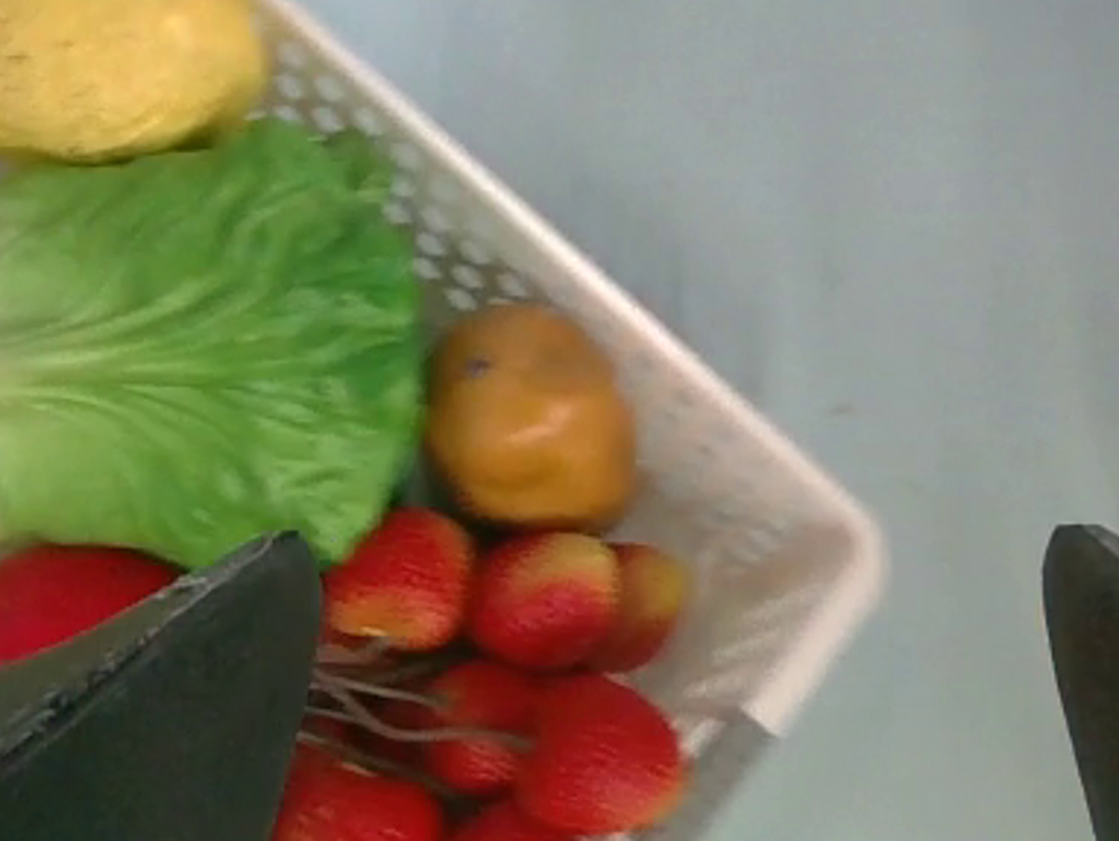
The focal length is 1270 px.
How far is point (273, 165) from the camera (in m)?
0.311
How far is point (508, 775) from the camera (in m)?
0.303
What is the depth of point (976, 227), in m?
0.495
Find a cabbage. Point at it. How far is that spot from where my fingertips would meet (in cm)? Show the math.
Where the fingertips would meet: pixel (678, 564), depth ≈ 14.9 cm
Cabbage: pixel (92, 356), depth ≈ 29.1 cm
Ahead = object depth - fingertip depth = 29.1 - 14.9 = 14.2 cm
Right of the fingertips ≈ -13.7 cm
Down from the fingertips ≈ -3.0 cm
Distance = √(ahead² + right² + down²) = √(14.2² + (-13.7)² + (-3.0)²) = 20.0 cm
